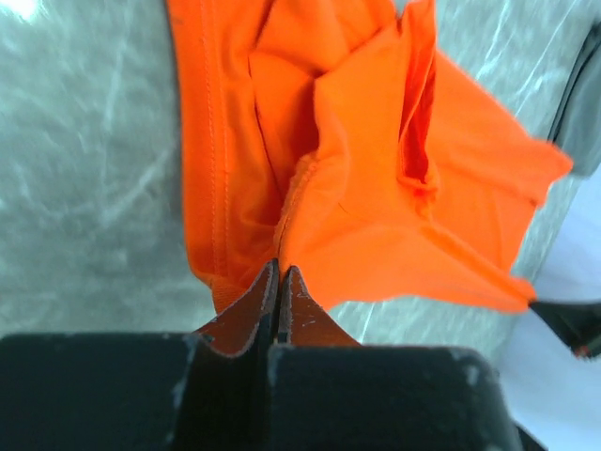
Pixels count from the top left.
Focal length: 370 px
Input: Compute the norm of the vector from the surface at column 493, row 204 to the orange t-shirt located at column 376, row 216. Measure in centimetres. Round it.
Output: 25
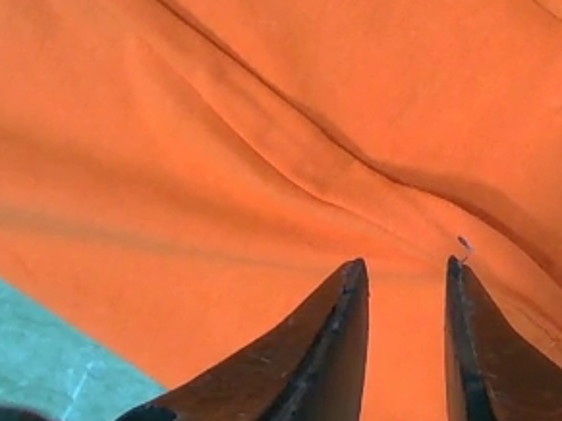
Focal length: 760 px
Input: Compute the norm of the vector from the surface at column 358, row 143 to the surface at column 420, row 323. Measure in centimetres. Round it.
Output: 5
